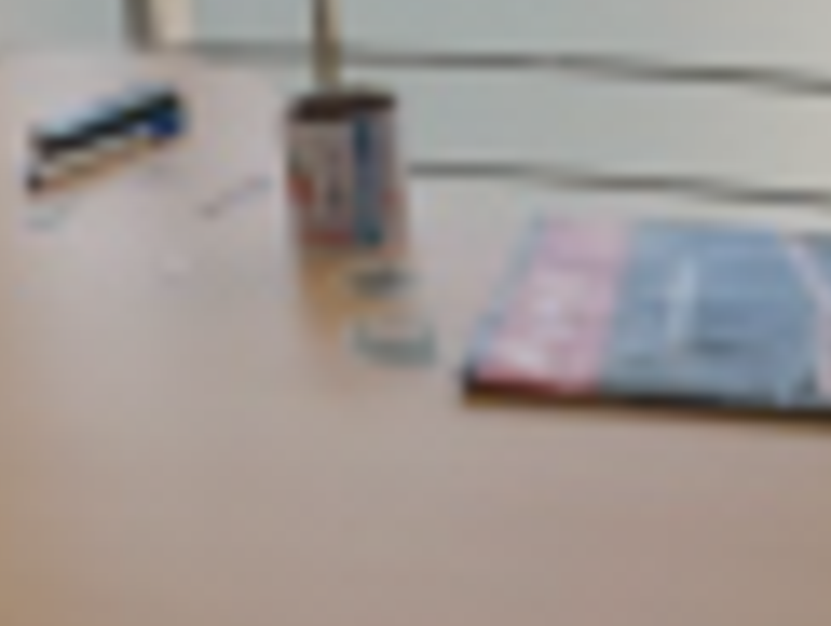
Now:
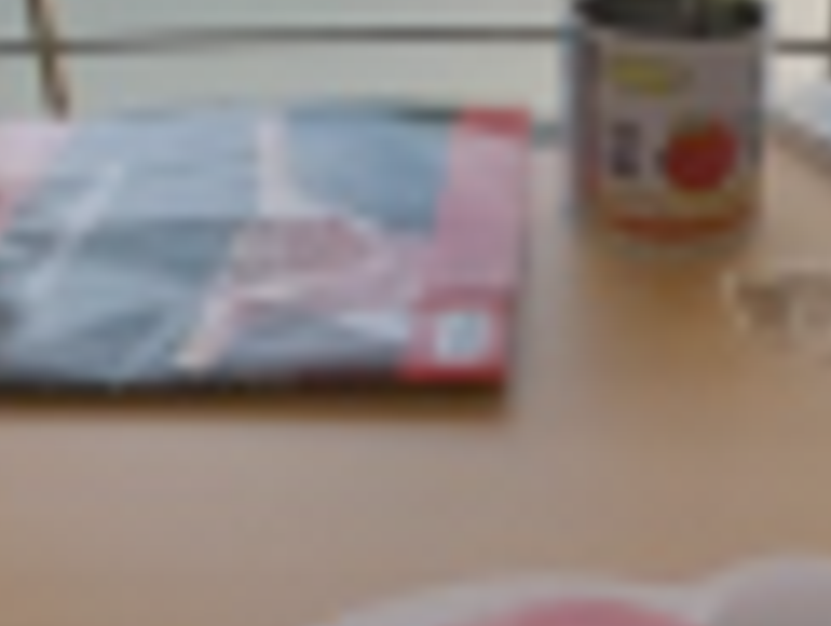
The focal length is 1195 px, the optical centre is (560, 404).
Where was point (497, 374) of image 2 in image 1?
out of view
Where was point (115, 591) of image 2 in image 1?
out of view
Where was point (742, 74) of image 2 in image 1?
out of view
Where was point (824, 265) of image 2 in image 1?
out of view
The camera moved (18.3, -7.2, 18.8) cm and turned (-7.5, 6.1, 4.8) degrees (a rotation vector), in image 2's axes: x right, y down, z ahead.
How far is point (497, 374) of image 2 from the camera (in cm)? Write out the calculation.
Same point in image 1: out of view, so can't triangulate
Depth ~ 36.8 cm
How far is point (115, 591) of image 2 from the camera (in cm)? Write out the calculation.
Same point in image 1: out of view, so can't triangulate
Depth ~ 30.7 cm
